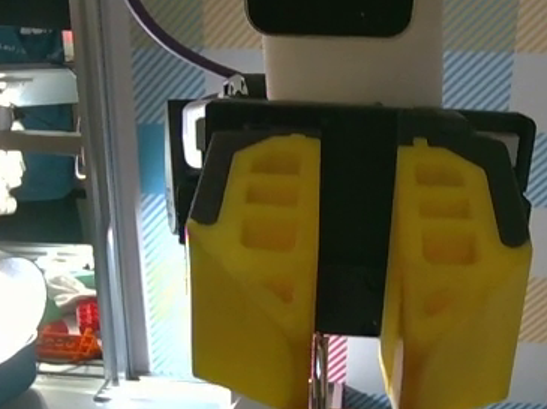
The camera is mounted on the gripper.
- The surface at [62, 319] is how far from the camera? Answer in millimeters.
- approx. 931 millimeters
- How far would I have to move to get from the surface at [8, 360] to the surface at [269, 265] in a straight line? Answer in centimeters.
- approx. 68.5 centimeters
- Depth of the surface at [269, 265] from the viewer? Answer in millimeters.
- approx. 106 millimeters
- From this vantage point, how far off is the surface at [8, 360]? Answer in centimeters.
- approx. 69.4 centimeters
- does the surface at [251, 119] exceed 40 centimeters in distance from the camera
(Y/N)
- N
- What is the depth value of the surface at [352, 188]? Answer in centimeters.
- approx. 16.0 centimeters
